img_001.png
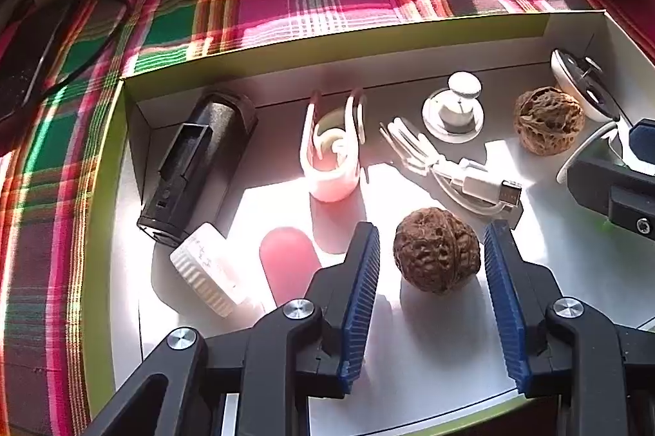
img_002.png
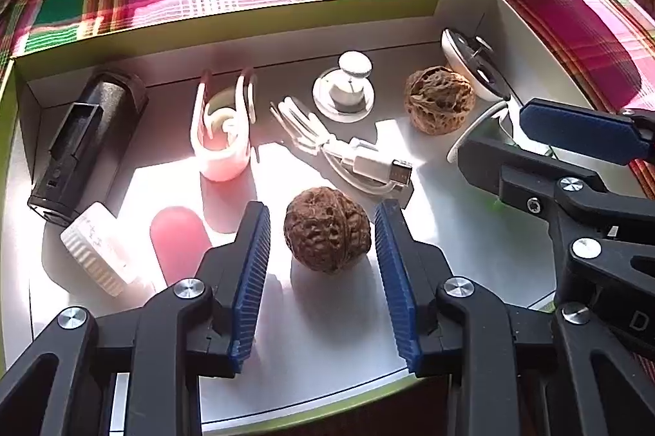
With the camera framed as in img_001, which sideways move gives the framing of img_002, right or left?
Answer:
right
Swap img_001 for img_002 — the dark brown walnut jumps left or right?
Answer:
left
